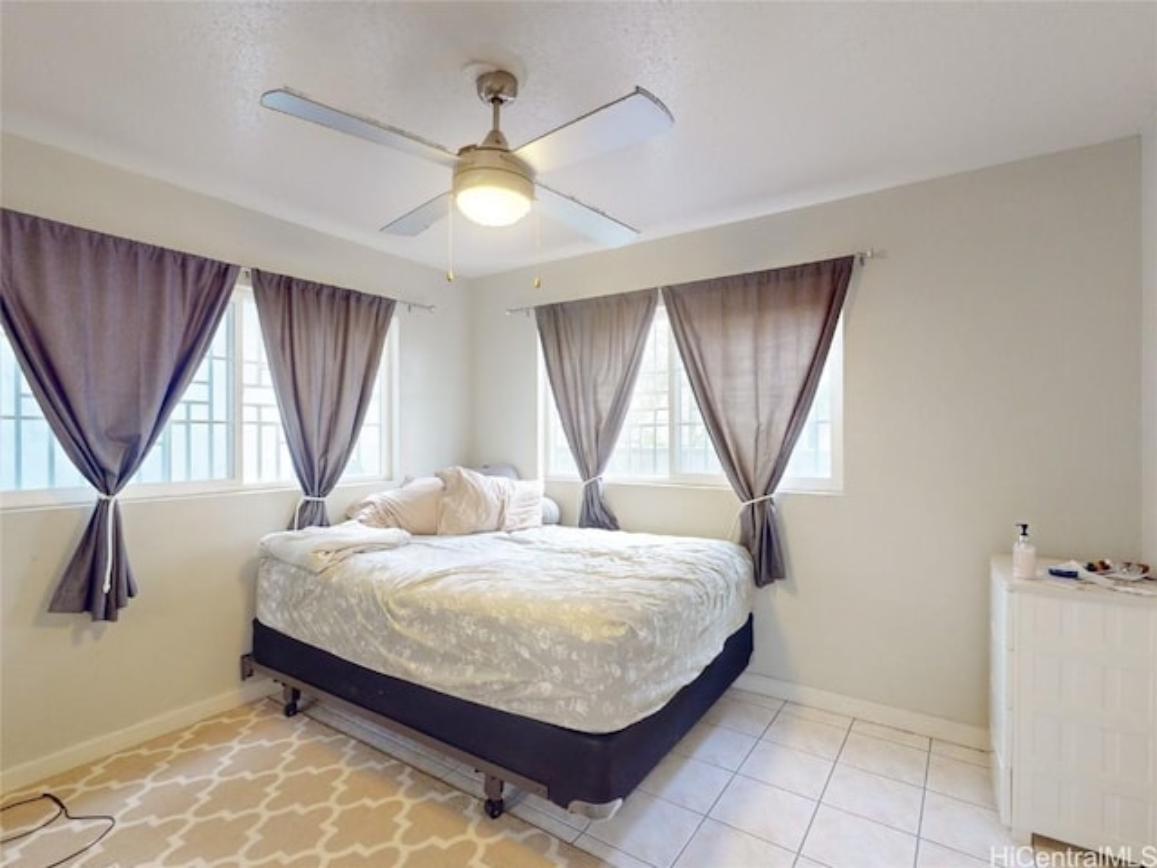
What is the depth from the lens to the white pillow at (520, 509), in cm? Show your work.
Edge pixels: (522, 480), (522, 530)
Actual size across the line of sight: about 32.1 cm
Size in pixels = 530 - 480 = 50 px
Focal length: about 540 px
Distance from the camera = focal length * actual size / size in pixels = 540 * 32.1 / 50 = 346.7 cm
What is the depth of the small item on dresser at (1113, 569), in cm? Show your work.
Edge pixels: (1083, 567), (1150, 573)
Actual size across the line of sight: about 25.0 cm
Size in pixels = sqrt((1150 - 1083)^2 + (573 - 567)^2) = 67 px
Distance from the camera = focal length * actual size / size in pixels = 540 * 25.0 / 67 = 201.5 cm
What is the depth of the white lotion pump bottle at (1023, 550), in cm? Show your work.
Edge pixels: (1024, 522), (1023, 579)
Actual size across the line of sight: about 20.5 cm
Size in pixels = sqrt((1024 - 1023)^2 + (579 - 522)^2) = 57 px
Distance from the camera = focal length * actual size / size in pixels = 540 * 20.5 / 57 = 194.2 cm
